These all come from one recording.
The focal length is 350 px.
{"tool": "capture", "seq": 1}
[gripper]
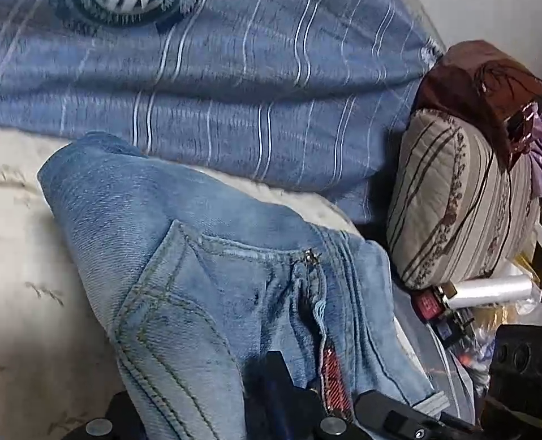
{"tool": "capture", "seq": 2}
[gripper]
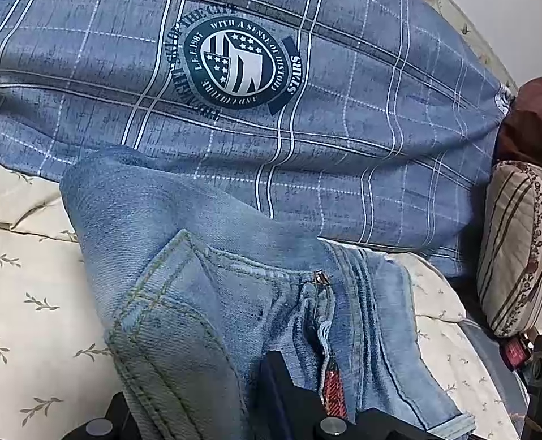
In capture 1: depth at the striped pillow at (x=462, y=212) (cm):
51.9
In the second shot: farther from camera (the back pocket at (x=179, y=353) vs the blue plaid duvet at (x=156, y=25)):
blue plaid duvet
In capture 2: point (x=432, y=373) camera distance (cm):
32.8
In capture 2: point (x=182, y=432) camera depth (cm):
7.6
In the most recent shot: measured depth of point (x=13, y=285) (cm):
18.6
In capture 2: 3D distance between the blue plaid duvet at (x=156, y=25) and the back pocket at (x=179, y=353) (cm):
32.9
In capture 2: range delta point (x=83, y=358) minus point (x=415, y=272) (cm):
-31.0
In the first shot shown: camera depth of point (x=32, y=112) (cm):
23.8
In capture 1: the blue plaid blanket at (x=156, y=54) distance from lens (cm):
29.7
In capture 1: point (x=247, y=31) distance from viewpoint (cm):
36.5
